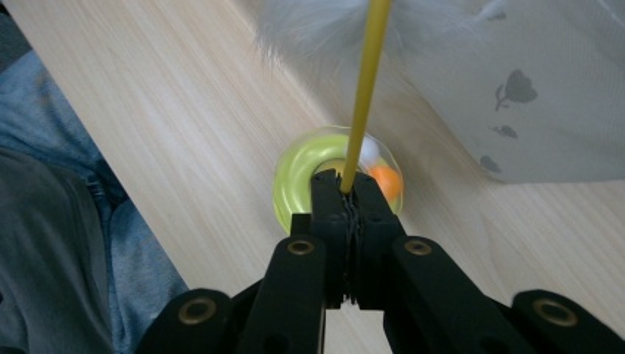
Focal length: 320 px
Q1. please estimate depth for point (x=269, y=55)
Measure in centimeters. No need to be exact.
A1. 30 cm.

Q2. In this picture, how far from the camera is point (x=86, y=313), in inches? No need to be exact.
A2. 12 in.

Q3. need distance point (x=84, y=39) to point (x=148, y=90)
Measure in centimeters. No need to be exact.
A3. 9 cm.

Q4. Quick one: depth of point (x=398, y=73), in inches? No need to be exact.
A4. 11 in.

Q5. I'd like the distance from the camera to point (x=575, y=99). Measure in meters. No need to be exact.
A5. 0.14 m.

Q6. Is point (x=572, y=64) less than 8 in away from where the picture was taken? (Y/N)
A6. Y.

